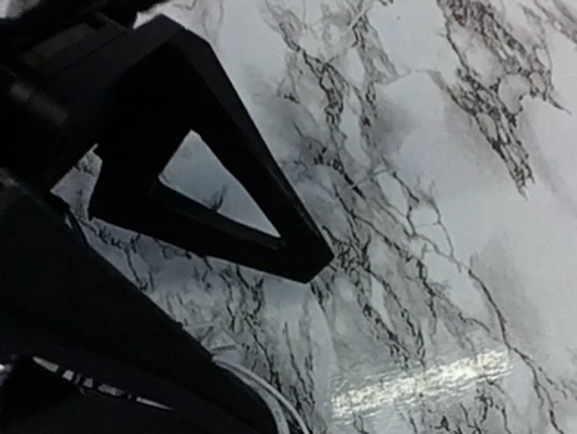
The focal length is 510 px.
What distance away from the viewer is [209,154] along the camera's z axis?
225 mm

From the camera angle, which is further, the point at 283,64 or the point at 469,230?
the point at 283,64

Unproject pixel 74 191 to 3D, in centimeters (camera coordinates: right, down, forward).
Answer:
(-9.8, -1.3, 22.2)

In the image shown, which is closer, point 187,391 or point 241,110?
point 187,391

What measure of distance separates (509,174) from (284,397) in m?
0.138

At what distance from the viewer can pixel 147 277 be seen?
0.206 metres

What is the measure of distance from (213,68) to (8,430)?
10.6 cm

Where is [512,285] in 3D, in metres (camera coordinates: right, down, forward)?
(0.094, 0.027, 0.198)

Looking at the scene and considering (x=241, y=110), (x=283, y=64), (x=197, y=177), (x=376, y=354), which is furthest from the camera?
(x=283, y=64)

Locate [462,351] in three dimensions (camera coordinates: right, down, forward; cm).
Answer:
(6.9, 5.2, 19.0)

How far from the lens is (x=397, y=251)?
0.675 ft

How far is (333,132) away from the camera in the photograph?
227 millimetres

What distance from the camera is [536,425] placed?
0.177 metres

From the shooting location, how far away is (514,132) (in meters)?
0.225

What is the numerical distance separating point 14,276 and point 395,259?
0.164 metres

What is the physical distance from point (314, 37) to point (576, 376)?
7.85 inches

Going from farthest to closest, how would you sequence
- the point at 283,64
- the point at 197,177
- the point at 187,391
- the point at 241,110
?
the point at 283,64, the point at 197,177, the point at 241,110, the point at 187,391

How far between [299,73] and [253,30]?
0.037 metres

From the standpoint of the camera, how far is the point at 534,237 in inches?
8.09

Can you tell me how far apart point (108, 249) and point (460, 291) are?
0.149 m

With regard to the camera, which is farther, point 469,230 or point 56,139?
point 469,230

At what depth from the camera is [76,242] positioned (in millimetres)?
74

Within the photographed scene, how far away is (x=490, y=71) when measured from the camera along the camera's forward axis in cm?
23.8
